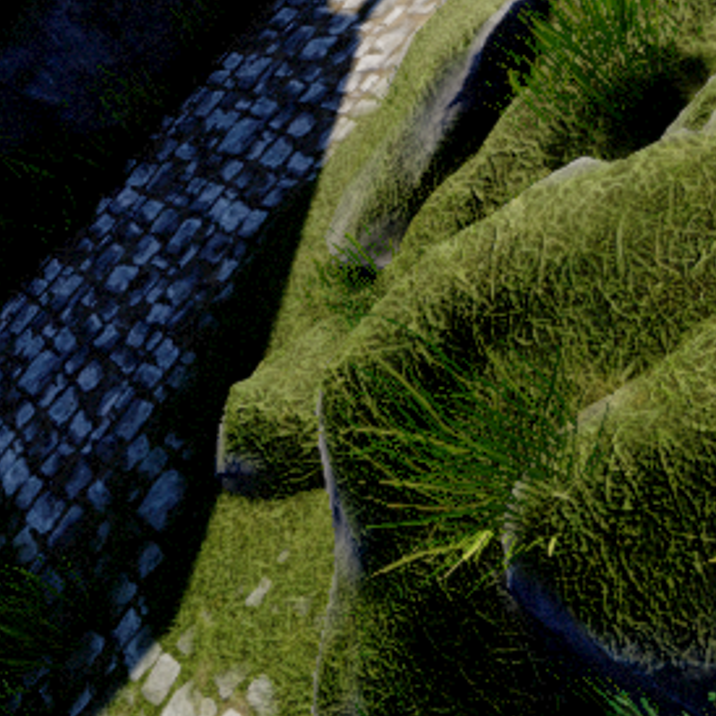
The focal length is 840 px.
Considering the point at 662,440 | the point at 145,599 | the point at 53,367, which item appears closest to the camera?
the point at 662,440

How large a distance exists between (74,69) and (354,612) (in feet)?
26.0

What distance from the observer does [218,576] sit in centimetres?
502

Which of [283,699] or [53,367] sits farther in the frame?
[53,367]

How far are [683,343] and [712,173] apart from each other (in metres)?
0.75

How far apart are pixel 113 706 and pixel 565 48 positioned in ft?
15.1

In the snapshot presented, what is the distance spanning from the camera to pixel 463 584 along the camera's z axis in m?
3.18

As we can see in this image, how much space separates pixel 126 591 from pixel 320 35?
5.63 metres

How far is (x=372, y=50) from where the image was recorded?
8.02m

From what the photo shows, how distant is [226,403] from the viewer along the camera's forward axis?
242 inches

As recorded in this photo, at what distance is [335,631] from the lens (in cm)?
376

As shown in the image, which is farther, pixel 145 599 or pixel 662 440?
pixel 145 599

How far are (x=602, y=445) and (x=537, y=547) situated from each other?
42cm

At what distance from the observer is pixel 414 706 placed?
321 centimetres

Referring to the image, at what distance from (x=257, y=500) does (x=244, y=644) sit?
1007mm

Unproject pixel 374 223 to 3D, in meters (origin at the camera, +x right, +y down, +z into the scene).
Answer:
(0.16, -0.84, 6.00)

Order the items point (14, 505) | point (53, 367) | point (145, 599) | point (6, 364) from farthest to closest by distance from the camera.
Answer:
point (6, 364), point (53, 367), point (14, 505), point (145, 599)

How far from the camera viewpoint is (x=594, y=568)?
2647mm

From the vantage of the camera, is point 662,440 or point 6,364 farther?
point 6,364

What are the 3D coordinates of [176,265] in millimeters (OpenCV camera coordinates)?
(-1457, -680, 7808)

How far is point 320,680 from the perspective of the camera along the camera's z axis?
148 inches

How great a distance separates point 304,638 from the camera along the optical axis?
4.22m

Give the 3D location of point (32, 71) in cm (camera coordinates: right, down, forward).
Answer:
(-305, -262, 979)
